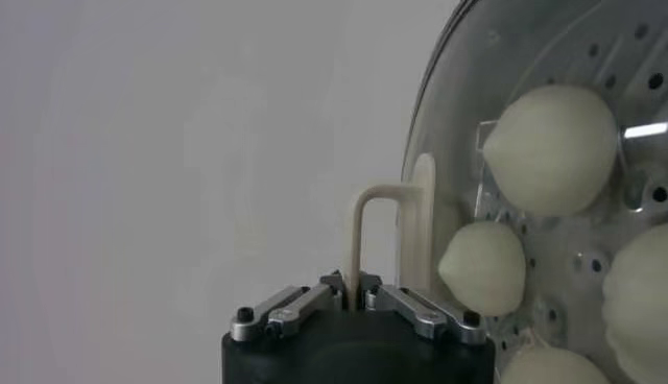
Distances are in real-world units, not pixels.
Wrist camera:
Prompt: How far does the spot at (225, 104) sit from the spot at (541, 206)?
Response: ~401 millimetres

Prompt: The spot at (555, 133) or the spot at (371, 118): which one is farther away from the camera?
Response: the spot at (371, 118)

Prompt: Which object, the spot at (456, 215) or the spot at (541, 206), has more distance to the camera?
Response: the spot at (456, 215)

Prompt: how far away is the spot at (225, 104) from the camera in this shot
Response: ~467 millimetres

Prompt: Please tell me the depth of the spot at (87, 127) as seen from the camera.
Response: ~456 millimetres

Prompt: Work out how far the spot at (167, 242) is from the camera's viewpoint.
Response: ~480 millimetres

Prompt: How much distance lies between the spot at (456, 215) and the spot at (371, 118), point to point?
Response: ~231 millimetres

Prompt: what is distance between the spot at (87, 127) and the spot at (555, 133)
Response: ~531 millimetres

